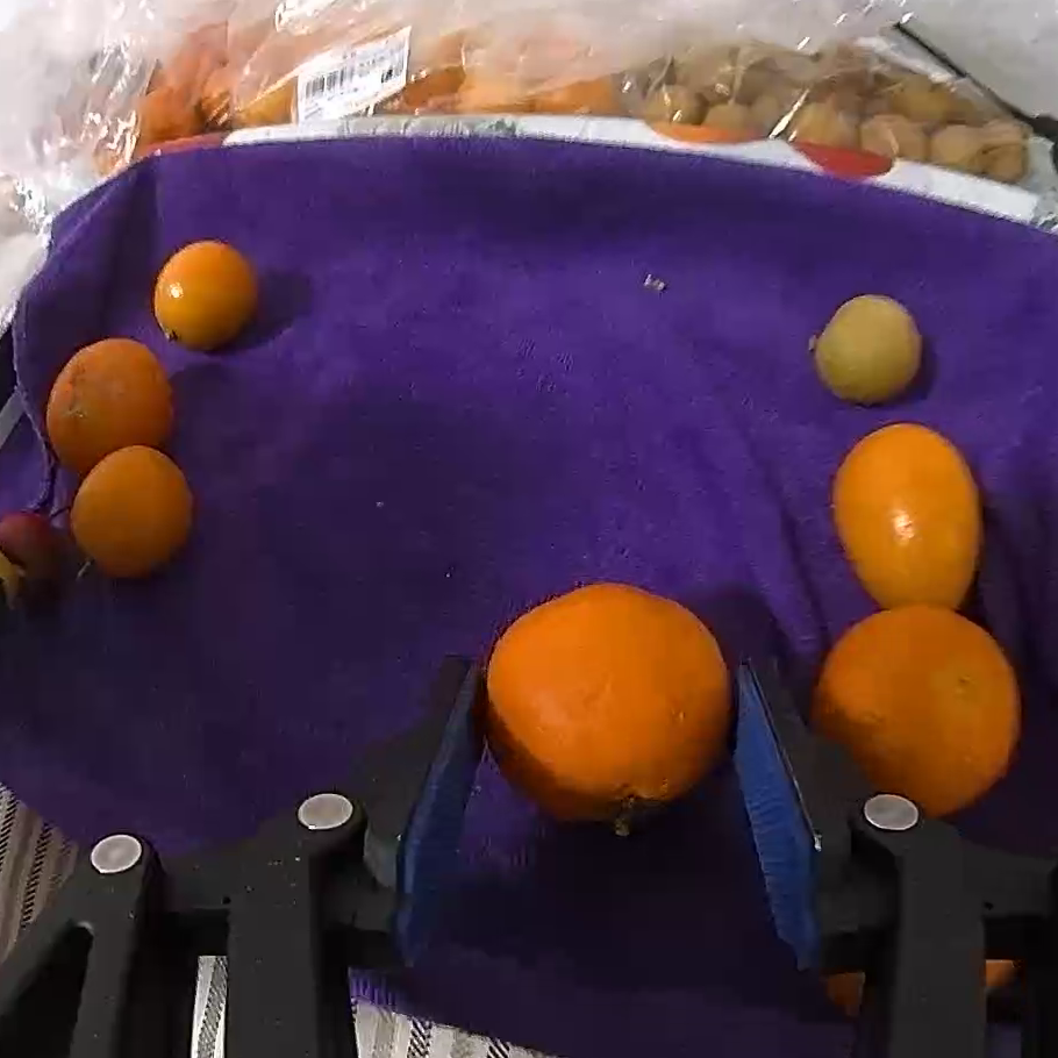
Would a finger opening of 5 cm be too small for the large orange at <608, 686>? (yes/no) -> No
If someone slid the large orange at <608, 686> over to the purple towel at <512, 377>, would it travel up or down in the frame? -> Up
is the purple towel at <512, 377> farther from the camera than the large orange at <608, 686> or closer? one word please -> Farther
